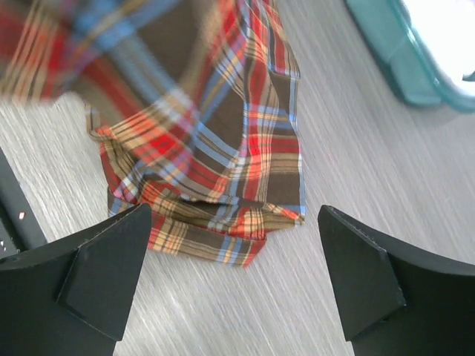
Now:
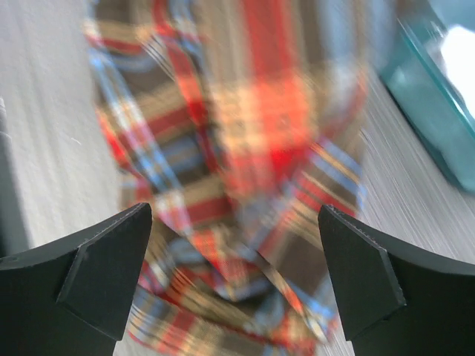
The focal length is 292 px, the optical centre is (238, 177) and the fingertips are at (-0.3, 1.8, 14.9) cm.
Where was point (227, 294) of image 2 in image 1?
[190, 198]
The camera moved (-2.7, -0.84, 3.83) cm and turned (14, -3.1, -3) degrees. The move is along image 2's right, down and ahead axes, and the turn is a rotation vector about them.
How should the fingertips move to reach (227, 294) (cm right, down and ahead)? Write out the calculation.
In image 1: (190, 198)
Lens distortion: small
Corrected for the turn = (190, 198) rotated by (-14, 3.1, 3) degrees = (201, 270)
Parallax in x = 201 - 227 = -26 px
Pixels from centre = 201 - 238 = -37 px
Depth = (focal length * move right - pixels from centre * move ahead) / parallax = (292 * (-2.7) - (-37) * 3.83) / (-26) = (-788.4 - (-141.71)) / (-26) = -646.69 / (-26) = 24.9 cm
Right of the camera = (x - centre x) * depth / focal length = (227 - 238) * 24.9 / 292 = -0.9 cm
Down from the camera = (y - centre y) * depth / focal length = (294 - 177) * 24.9 / 292 = 10.0 cm
From the fingertips = (right, down, depth) - fingertips = (-0.9, 10.0, 24.9) - (-0.3, 1.8, 14.9) = (-0.6, 8.2, 10.0) cm
Between the fingers? no
